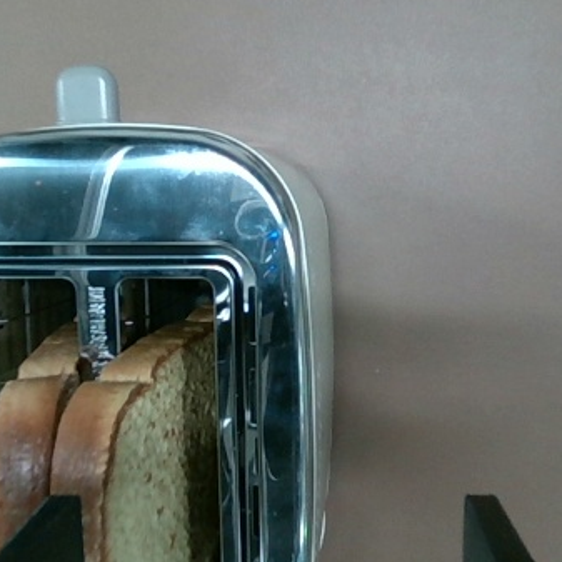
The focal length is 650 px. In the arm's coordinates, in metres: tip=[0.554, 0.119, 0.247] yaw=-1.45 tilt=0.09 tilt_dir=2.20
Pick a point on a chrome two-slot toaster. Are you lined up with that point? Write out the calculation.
Chrome two-slot toaster: at (112, 225)
Going straight down, the gripper lands at: (303, 404)
Gap right in the image ≈ -0.066 m
Gap up in the image ≈ 0.067 m
Image right, in the arm's axes = (cos(yaw), sin(yaw)) = (cos(-1.45), sin(-1.45)) = (0.121, -0.993)
Image up, in the arm's axes = (-sin(yaw), cos(yaw)) = (0.993, 0.121)
Move = gap right * image right + gap up * image up = -0.066 * (0.121, -0.993) + 0.067 * (0.993, 0.121) = (0.059, 0.074) m
Target = tip + move = (0.554, 0.119) + (0.059, 0.074) = (0.613, 0.193) m
Distance to move = sqrt(0.059^2 + 0.074^2) = 0.095 m
Lined up (within 0.02 m)? 0.095 >= 0.02, so no
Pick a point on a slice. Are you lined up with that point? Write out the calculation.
Slice: at (137, 431)
Going straight down, the gripper lands at: (303, 404)
Gap right in the image ≈ -0.053 m
Gap up in the image ≈ -0.001 m
Image right, in the arm's axes = (cos(yaw), sin(yaw)) = (cos(-1.45), sin(-1.45)) = (0.121, -0.993)
Image up, in the arm's axes = (-sin(yaw), cos(yaw)) = (0.993, 0.121)
Move = gap right * image right + gap up * image up = -0.053 * (0.121, -0.993) + (-0.001) * (0.993, 0.121) = (-0.007, 0.053) m
Target = tip + move = (0.554, 0.119) + (-0.007, 0.053) = (0.547, 0.172) m
Distance to move = sqrt((-0.007)^2 + 0.053^2) = 0.053 m
Lined up (within 0.02 m)? 0.053 >= 0.02, so no
